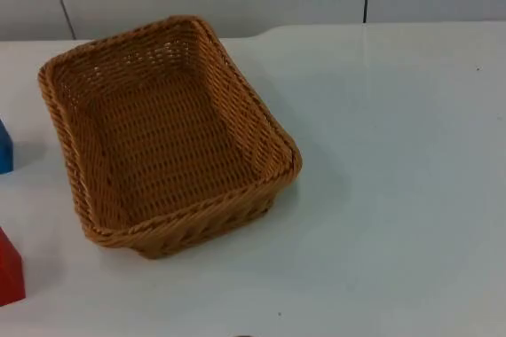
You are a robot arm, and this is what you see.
Question: For a two-finger grasp, how wide is the basket?
Answer: about 19 cm

Question: Where along the depth axis is the basket, counting from the camera?
Answer: about 56 cm

